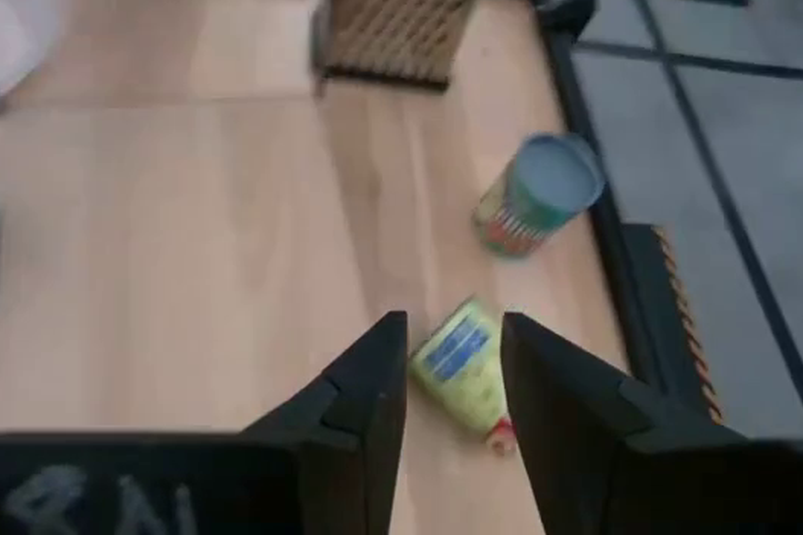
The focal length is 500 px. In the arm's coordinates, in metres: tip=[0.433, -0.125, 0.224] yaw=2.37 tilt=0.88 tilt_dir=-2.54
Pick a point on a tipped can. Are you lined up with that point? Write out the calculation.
Tipped can: at (532, 197)
Spot straight below the gripper: (344, 452)
Error right in the picture ≈ 0.109 m
Error up in the picture ≈ 0.158 m
Picture right, in the arm's axes = (cos(yaw), sin(yaw)) = (cos(2.37), sin(2.37)) = (-0.717, 0.697)
Picture up, in the arm's axes = (-sin(yaw), cos(yaw)) = (-0.697, -0.717)
Move = error right × picture right + error up × picture up = 0.109 × (-0.717, 0.697) + 0.158 × (-0.697, -0.717) = (-0.188, -0.037) m
New position = tip + move = (0.433, -0.125) + (-0.188, -0.037) = (0.245, -0.162) m
Distance to move = √((-0.188)² + (-0.037)²) = 0.192 m
Lined up (within 0.02 m)? 0.192 ≥ 0.02, so no
